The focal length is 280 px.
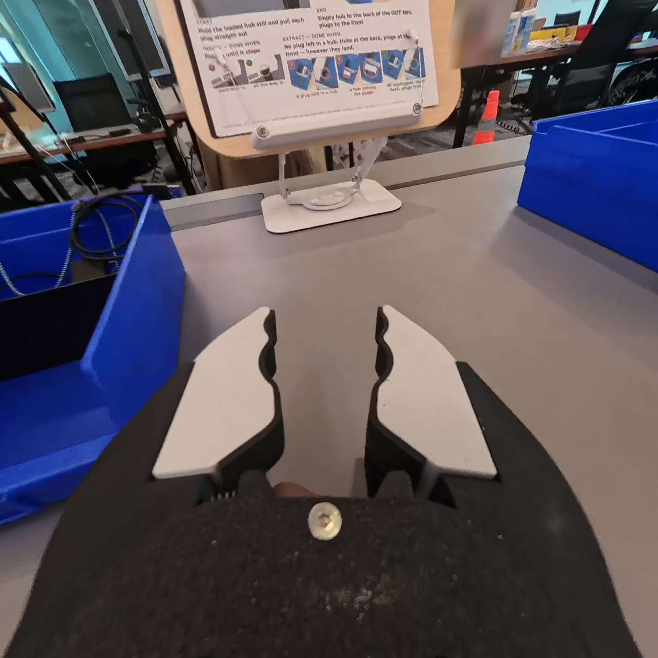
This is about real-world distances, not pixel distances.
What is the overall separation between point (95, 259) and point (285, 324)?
8.55 inches

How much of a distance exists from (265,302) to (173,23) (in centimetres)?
30.7

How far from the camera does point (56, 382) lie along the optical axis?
9.79 inches

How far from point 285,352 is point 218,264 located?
0.20 metres

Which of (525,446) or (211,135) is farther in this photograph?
(211,135)

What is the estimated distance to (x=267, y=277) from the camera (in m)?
0.34

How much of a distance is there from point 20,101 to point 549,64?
3827 millimetres

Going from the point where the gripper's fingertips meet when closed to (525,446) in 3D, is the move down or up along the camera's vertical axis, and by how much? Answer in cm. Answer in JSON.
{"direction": "down", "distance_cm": 3.8}

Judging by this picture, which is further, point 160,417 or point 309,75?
point 309,75

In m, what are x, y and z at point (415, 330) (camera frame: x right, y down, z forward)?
(0.034, 0.001, 0.107)

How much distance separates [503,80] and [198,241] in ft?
16.41

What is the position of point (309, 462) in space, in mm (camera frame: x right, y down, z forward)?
(-13, 88, 182)

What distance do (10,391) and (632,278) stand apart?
60.0cm

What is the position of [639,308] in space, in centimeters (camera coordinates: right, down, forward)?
(28.0, -1.8, 24.9)

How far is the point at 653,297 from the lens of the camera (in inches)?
10.10

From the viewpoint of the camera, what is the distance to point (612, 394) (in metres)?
0.20

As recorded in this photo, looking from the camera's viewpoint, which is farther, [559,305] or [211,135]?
[211,135]

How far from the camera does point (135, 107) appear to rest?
8.439 feet

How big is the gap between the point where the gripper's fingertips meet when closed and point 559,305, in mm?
249

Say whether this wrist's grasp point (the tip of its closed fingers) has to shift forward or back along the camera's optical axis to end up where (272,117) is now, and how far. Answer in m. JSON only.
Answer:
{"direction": "forward", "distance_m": 0.181}

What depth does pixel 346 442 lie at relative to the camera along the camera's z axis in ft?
0.62

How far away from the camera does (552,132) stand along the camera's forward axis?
33.1 cm

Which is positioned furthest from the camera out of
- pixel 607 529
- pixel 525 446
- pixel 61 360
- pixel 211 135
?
pixel 211 135

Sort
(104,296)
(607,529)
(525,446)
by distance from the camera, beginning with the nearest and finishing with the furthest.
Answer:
(525,446) → (607,529) → (104,296)

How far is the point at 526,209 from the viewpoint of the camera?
40.5 cm

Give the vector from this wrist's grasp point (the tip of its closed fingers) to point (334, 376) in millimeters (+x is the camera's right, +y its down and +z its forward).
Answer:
(6, 49, 85)

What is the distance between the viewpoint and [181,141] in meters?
2.62
